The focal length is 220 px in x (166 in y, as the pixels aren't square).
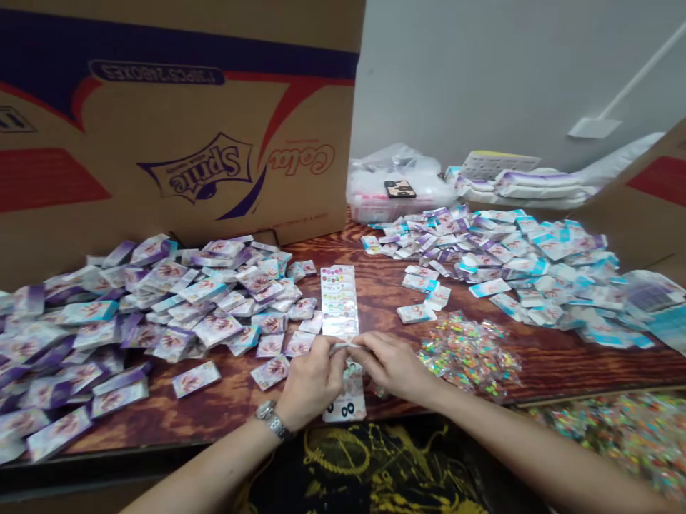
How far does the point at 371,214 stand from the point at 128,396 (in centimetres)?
73.5

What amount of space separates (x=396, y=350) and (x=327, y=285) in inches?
10.34

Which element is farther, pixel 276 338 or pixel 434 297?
pixel 434 297

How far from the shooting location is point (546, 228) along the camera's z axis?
23.26 inches

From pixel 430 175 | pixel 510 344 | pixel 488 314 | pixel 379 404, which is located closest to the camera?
pixel 379 404

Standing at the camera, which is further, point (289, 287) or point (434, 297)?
point (434, 297)

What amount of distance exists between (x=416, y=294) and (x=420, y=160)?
66.5cm

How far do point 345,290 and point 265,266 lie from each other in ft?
0.621

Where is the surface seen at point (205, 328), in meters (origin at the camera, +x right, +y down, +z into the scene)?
(-0.227, 0.158, 0.376)

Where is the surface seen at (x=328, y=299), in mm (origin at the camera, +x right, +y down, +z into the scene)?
(-31, 122, 480)

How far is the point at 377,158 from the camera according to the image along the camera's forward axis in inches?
32.77

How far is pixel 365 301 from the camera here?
513mm

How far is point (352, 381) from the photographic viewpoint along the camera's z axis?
1.158 ft

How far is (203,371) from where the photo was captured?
1.221ft

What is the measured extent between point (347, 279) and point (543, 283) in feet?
1.517

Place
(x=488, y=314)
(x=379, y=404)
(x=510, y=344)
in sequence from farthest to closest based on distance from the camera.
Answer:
(x=488, y=314) → (x=510, y=344) → (x=379, y=404)

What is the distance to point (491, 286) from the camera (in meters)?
0.548

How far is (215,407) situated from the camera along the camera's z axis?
0.350 metres

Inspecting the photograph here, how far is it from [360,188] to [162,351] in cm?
67.7

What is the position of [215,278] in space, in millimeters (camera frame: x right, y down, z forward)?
(-222, 50, 397)

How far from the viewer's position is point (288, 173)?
471mm

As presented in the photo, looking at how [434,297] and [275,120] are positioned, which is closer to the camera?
[275,120]

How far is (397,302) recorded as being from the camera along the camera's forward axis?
1.687 feet
